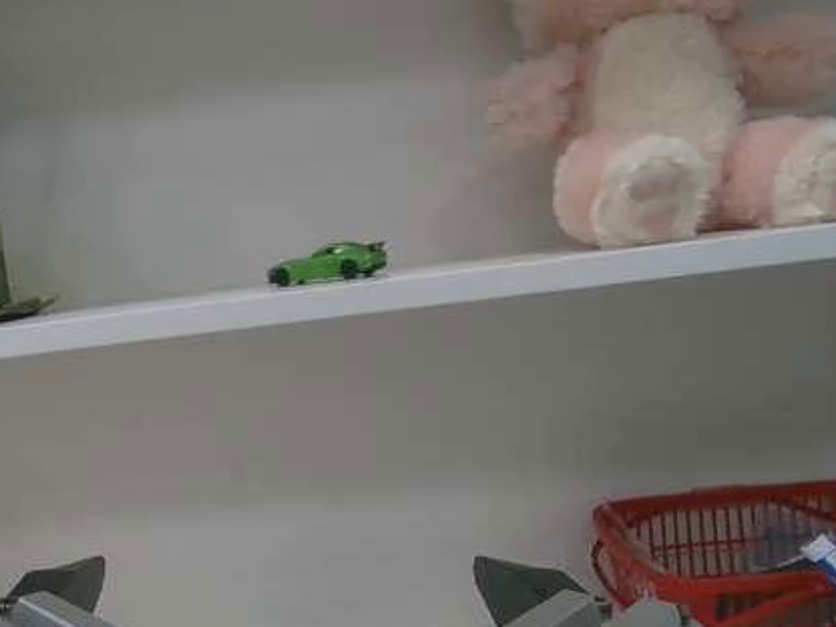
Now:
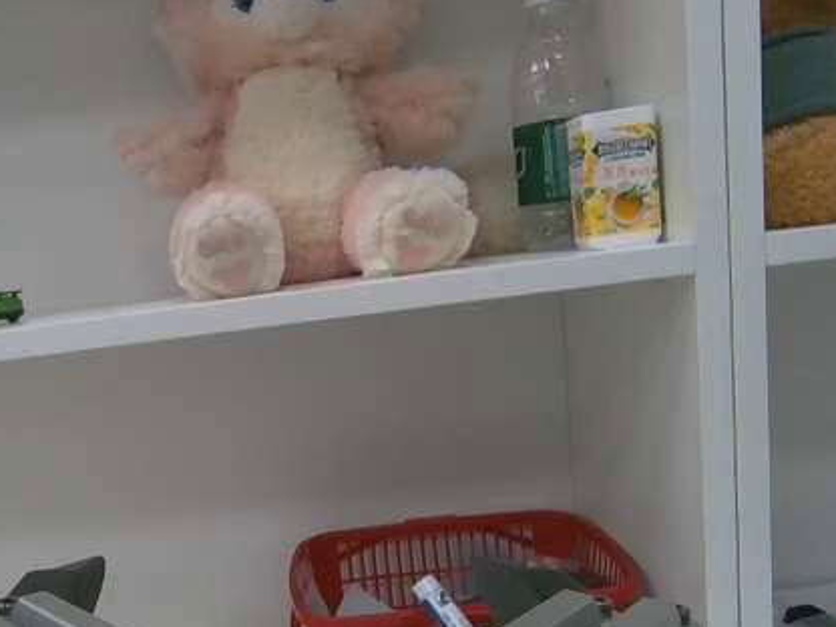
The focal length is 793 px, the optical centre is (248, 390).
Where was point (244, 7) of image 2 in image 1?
out of view
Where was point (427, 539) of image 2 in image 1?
[719, 509]
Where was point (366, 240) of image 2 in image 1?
[793, 185]
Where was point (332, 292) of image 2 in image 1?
[781, 236]
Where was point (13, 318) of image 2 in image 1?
[371, 271]
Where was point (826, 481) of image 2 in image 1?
out of view
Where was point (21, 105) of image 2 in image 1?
[318, 63]
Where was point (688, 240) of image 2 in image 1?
out of view
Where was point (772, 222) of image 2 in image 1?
out of view
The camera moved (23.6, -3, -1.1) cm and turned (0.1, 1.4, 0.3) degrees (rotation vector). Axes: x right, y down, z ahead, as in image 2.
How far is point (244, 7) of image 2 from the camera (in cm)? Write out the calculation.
In image 1: out of view, so can't triangulate
Depth by eye ~ 54.5 cm
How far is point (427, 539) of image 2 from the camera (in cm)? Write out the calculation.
In image 1: (719, 509)
Lens distortion: small
Without the rotation = (719, 509) rotated by (-0.1, -1.4, -0.3) degrees = (694, 506)
Shift in x = 694 - 427 = 267 px
Pixels from centre = 694 - 248 = 446 px
Depth = (focal length * move right - pixels from centre * move ahead) / shift = (793 * 23.6 - 446 * (-1.1)) / 267 = (18714.8 - (-490.6)) / 267 = 19205.4 / 267 = 71.9 cm
